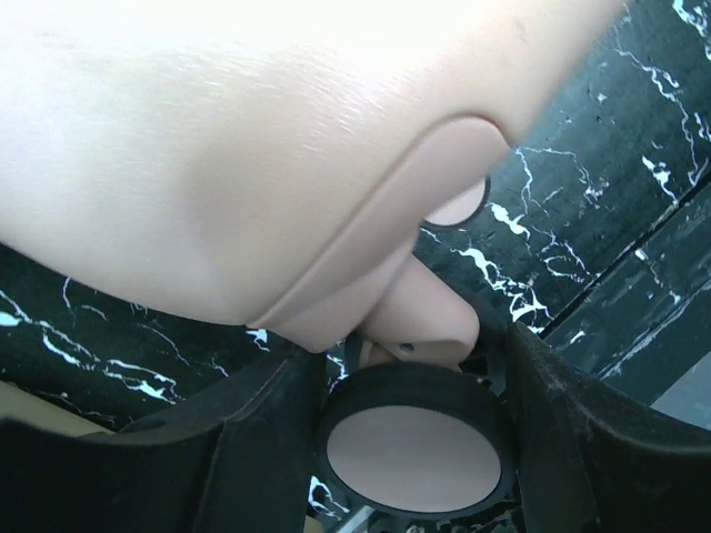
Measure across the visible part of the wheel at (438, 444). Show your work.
Actual size ≈ 4.9 cm
Opposite edges: (319, 424), (515, 457)
Size in pixels = √((515 − 319)² + (457 − 424)²) = 199 px
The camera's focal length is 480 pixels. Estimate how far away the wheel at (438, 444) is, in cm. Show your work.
Distance = focal length × actual size / size in pixels = 480 × 4.9 / 199 = 11.8 cm
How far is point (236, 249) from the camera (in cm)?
8.7
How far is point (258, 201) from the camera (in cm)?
8.4
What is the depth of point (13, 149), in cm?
7.7
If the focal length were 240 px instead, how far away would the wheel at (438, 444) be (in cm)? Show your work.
Distance = focal length × actual size / size in pixels = 240 × 4.9 / 199 = 5.9 cm
